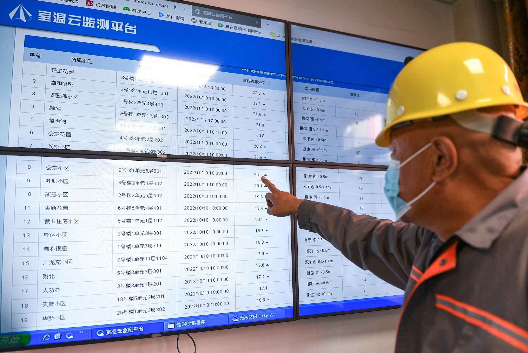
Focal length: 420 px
1. Length of the straight line joining the monitor screen at x=325, y=259 and the point at x=40, y=135? Give it in m. Just the number.
1.09
2. Depth of the monitor screen at x=325, y=259 from the viewer? Give it in m. Just the number.
1.63
3. How far from the camera would you say the point at x=40, y=135 is? Give it in m. Just the number.
1.33
